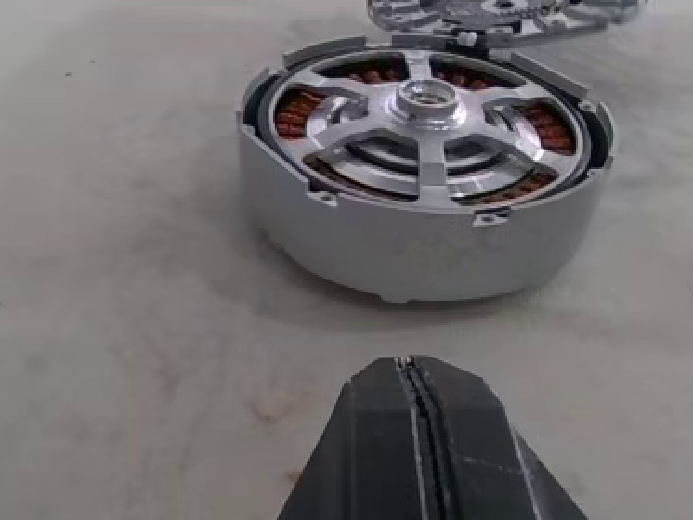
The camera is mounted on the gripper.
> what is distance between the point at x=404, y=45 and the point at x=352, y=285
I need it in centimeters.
Roughly 8.9 cm.
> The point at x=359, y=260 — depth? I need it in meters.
The point at x=359, y=260 sits about 0.159 m away.
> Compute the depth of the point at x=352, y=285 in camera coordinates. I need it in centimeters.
16.3 cm from the camera.
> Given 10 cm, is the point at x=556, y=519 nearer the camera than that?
yes
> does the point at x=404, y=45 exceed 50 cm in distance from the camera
no
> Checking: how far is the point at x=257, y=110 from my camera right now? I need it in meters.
Looks like 0.187 m.
